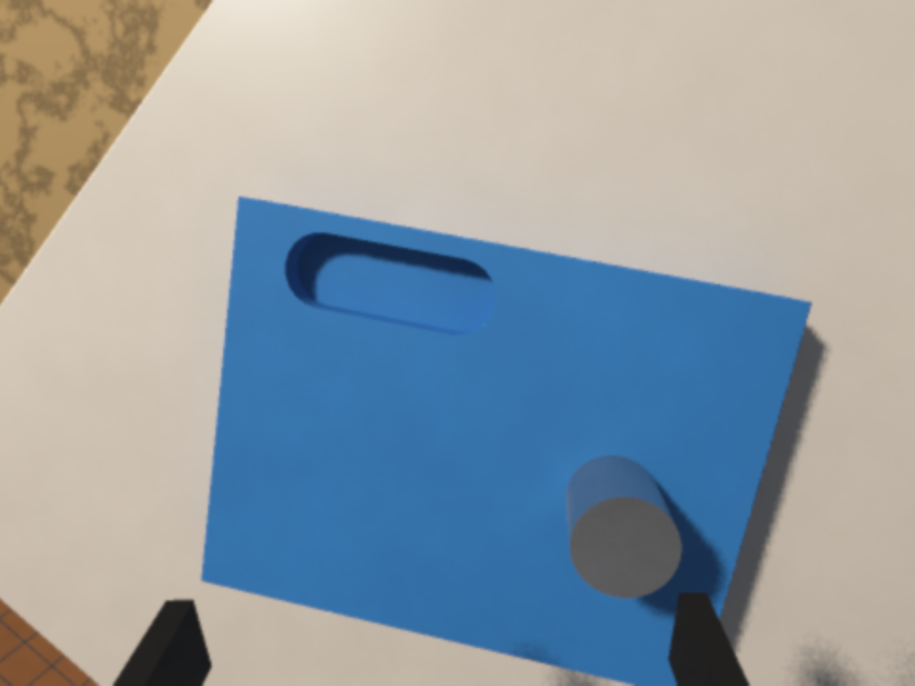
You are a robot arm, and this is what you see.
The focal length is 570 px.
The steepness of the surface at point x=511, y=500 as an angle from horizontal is 0°.
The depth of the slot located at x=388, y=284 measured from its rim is 0.01 m.
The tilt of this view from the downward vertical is 13°.
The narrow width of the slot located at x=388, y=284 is 0.03 m.
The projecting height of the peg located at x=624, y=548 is 0.04 m.
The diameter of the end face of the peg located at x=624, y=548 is 0.03 m.
